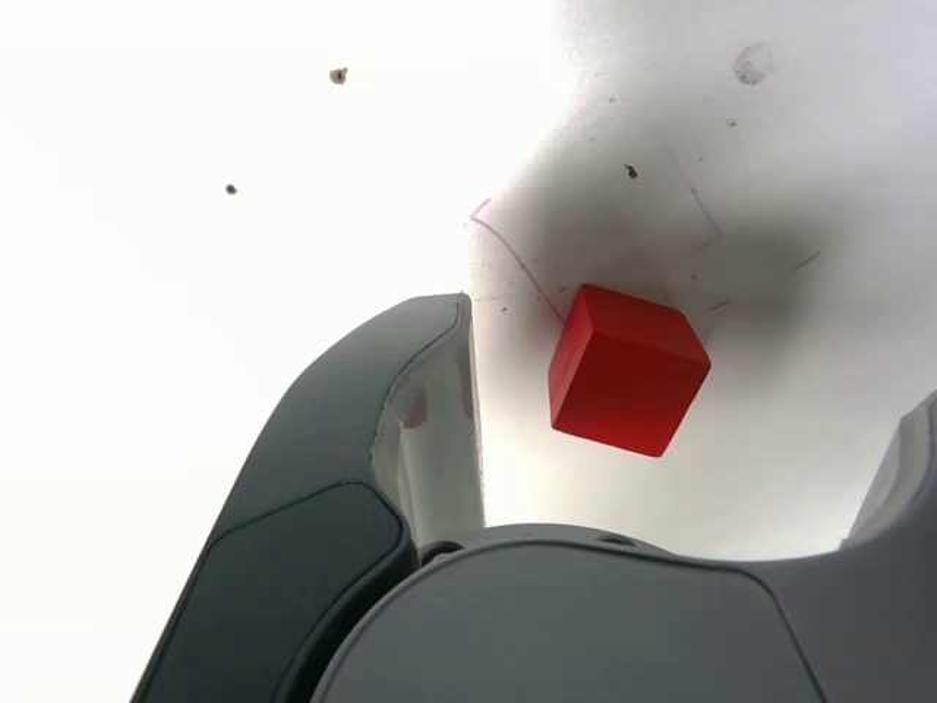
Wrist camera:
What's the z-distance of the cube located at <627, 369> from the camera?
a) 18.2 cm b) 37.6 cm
a
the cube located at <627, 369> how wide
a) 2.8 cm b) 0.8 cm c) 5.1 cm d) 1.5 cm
c
